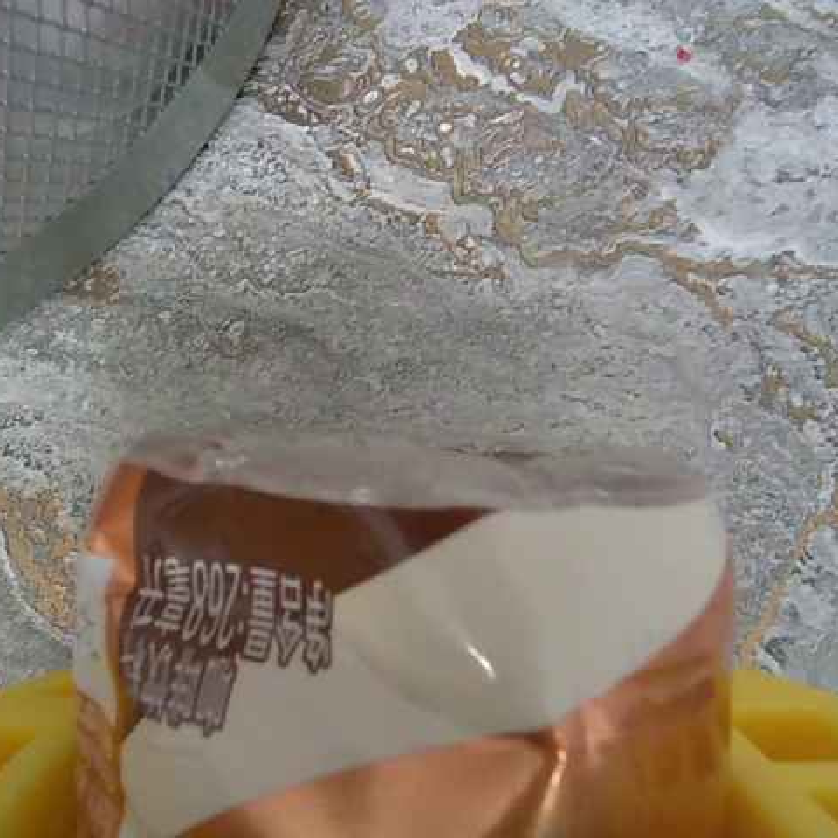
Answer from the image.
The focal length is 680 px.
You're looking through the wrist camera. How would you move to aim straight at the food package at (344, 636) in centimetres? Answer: Move the gripper 0.3 cm left and 3.4 cm up.
